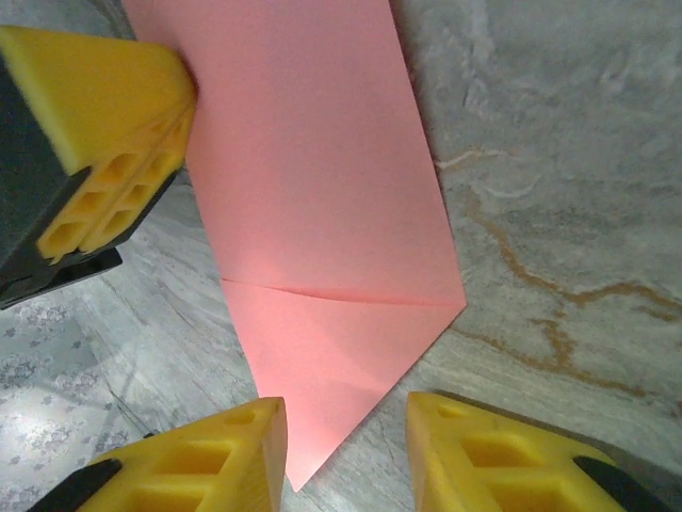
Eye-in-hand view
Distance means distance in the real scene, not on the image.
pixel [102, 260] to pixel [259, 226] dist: 8.5 centimeters
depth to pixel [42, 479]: 61.6 centimeters
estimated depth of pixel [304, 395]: 13.9 centimeters
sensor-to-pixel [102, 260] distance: 16.3 centimeters
